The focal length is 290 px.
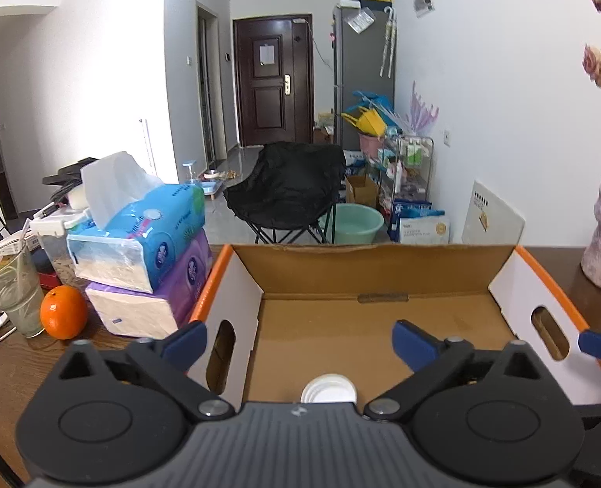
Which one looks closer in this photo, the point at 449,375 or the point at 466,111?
the point at 449,375

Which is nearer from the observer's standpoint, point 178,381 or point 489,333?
point 178,381

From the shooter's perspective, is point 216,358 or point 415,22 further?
point 415,22

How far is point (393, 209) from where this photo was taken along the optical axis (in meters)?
1.79

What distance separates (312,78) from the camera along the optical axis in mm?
3863

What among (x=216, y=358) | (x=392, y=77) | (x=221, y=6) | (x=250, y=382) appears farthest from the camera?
(x=221, y=6)

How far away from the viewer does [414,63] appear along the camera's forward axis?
1813 millimetres

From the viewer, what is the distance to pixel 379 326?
0.916 feet

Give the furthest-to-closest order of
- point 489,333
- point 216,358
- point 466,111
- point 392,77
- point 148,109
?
point 392,77 > point 148,109 > point 466,111 > point 489,333 > point 216,358

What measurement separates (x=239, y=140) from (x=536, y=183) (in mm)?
4284

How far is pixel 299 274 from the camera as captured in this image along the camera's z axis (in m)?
0.30

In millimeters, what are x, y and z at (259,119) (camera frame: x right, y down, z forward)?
(-638, -1937, 4211)

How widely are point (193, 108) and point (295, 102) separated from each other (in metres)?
1.89

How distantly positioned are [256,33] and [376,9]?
2.21m

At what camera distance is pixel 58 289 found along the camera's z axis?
24.6 cm

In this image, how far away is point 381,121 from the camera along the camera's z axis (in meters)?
2.19

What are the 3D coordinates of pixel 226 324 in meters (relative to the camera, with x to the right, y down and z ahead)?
(-0.061, 0.066, 0.228)

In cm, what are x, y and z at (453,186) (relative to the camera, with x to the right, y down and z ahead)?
(85.5, -32.8, 145.2)

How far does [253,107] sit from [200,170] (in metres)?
1.78

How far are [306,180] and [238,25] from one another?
3656 millimetres

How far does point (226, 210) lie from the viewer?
2333 mm

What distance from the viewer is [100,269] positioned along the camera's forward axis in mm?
224

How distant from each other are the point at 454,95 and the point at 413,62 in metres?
0.78
